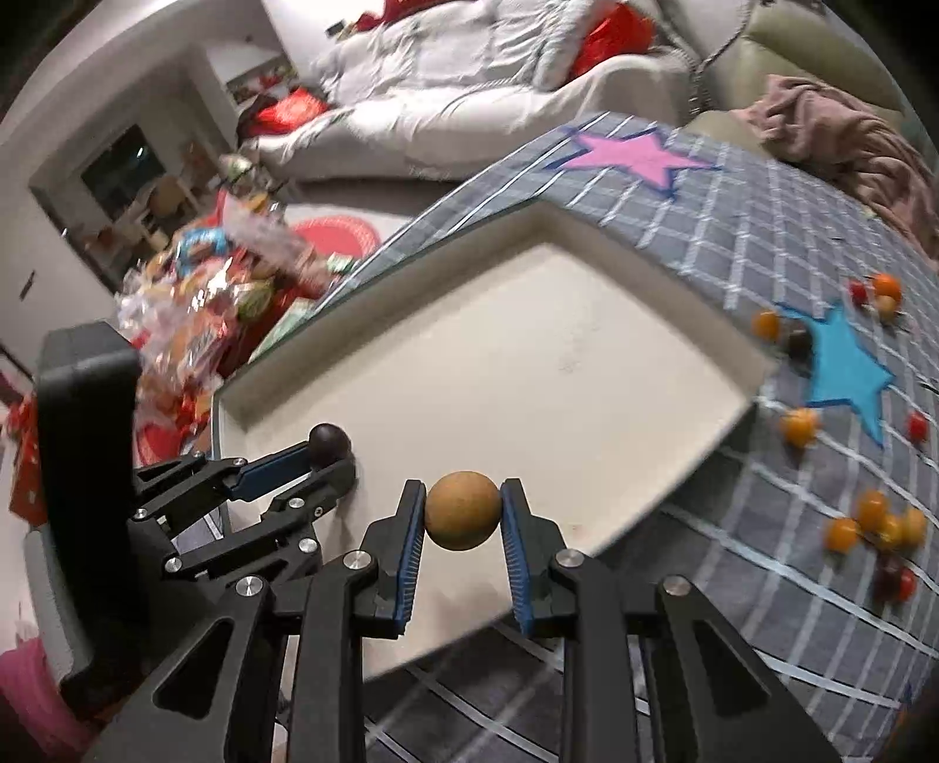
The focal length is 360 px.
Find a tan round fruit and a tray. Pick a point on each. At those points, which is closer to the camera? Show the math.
Tan round fruit: at (464, 502), depth ~ 10.4 cm
Tray: at (529, 348), depth ~ 20.5 cm
Compare the depths: 10.4 < 20.5
Closer to the camera: tan round fruit
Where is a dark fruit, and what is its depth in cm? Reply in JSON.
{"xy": [327, 444], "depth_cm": 18.0}
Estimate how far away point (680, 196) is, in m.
0.26
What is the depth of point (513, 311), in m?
0.22
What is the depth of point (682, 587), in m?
0.06
